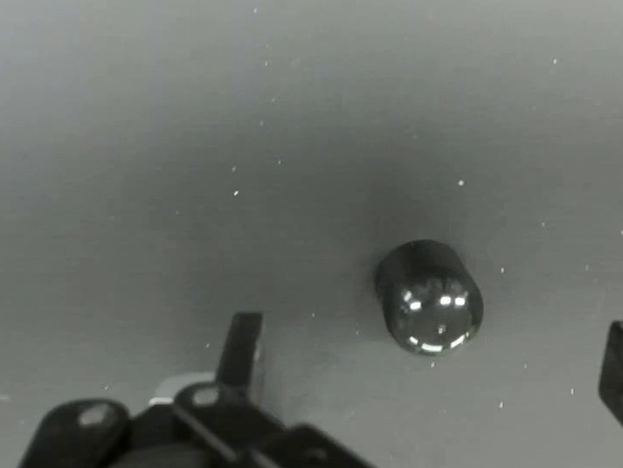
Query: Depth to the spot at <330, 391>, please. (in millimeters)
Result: 390 millimeters
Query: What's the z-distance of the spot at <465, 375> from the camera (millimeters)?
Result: 391 millimeters
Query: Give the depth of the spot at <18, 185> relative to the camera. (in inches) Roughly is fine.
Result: 13 inches
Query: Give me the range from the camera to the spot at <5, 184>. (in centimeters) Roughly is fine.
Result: 33 centimeters
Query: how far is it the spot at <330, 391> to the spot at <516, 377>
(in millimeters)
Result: 117 millimeters
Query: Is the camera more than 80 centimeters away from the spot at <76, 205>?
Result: No
